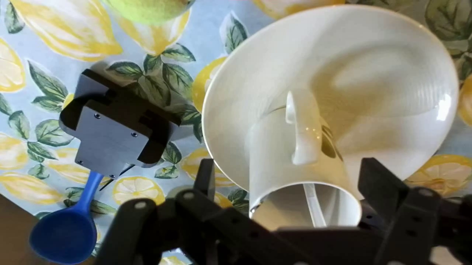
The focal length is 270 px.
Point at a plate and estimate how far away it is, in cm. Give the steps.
Position in the image: (354, 52)
Opposite edges: (203, 102), (458, 88)
Span in the image = sqrt((458 - 203)^2 + (102 - 88)^2) = 255 px
True span ≈ 20.6 cm
Depth = focal length * true span / span in the image = 270 * 20.6 / 255 = 21.8 cm
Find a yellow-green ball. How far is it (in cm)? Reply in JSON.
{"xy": [145, 11], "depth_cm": 16.1}
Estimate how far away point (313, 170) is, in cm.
18.7
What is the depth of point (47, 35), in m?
0.244
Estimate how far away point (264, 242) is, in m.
0.080
